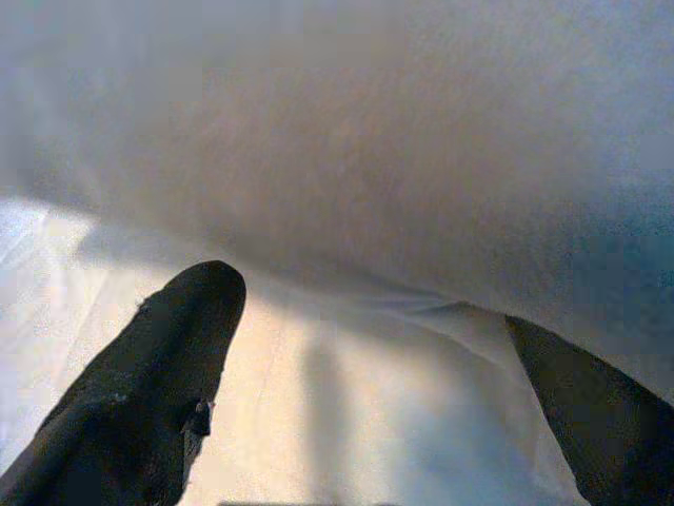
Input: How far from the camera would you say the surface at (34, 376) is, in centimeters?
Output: 23.7
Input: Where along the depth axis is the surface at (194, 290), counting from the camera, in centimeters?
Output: 8.3
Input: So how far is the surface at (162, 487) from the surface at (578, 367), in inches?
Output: 2.9
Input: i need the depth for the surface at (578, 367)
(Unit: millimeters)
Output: 79
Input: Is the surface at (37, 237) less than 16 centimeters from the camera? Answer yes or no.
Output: No
